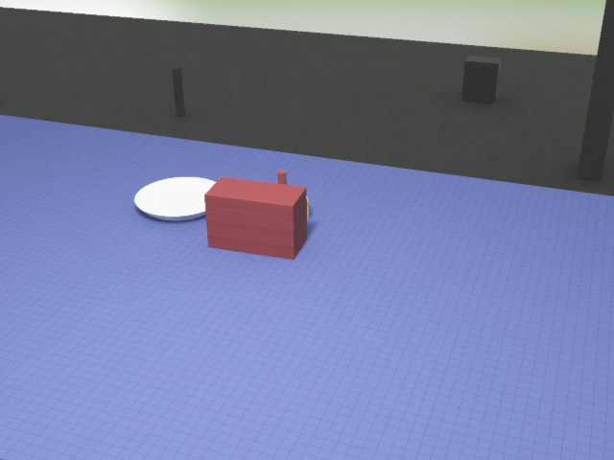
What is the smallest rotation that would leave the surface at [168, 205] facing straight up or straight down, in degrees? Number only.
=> 0
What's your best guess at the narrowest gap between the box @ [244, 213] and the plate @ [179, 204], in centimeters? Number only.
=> 3.9
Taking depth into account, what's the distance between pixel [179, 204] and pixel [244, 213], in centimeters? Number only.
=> 21.2
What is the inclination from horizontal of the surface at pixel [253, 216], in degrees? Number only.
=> 90
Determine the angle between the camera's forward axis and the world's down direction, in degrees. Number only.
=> 62
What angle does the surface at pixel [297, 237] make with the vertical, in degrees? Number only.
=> 0
